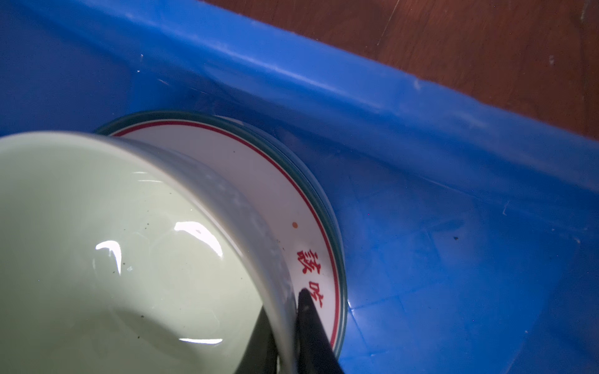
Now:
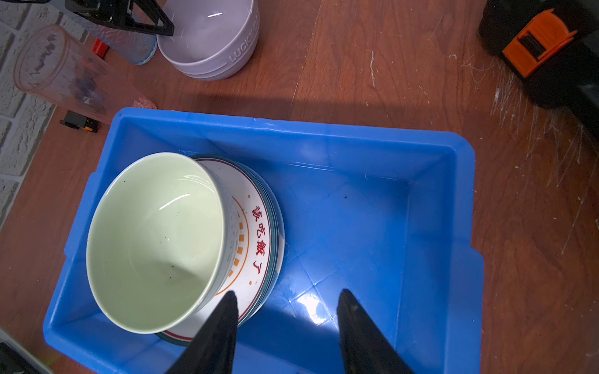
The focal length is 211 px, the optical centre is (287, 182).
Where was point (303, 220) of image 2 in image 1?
[371, 256]
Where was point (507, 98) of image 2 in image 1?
out of view
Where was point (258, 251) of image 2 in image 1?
hidden
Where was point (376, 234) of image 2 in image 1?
[484, 302]
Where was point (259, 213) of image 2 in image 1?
[316, 264]
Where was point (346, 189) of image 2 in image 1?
[457, 223]
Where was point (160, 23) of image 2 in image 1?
out of view
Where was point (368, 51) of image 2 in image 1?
out of view
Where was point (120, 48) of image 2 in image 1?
out of view
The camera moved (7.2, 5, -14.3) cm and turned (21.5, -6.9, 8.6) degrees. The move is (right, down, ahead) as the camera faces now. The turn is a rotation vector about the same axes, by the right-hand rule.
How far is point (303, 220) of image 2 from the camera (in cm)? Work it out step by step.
Match in image 1: (371, 256)
Lens distortion: small
Without the rotation = (371, 256) rotated by (-21.5, 6.9, -8.6) degrees = (448, 352)
Shift in x = 448 - 303 = 145 px
Pixels from centre = 448 - 287 = 161 px
Depth = (focal length * move right - pixels from centre * move ahead) / shift = (211 * 7.2 - 161 * (-14.3)) / 145 = (1519.2 - (-2302.3)) / 145 = 3821.5 / 145 = 26.4 cm
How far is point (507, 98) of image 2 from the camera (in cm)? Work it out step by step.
Match in image 1: out of view, so can't triangulate
Depth by eye ≈ 24.1 cm
